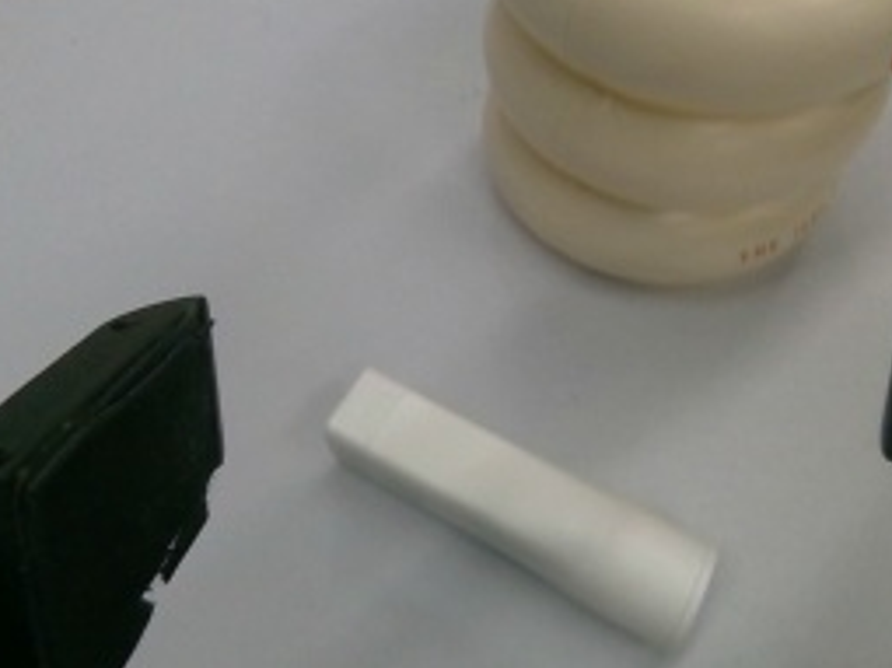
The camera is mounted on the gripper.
**Find the true width of the white stick located at (519, 526).**
22 mm.

**Estimate how far from the lens the cream ringed cup located at (711, 110) is.**
155 mm.

**Estimate depth: the grey table located at (78, 141).**
247 mm.

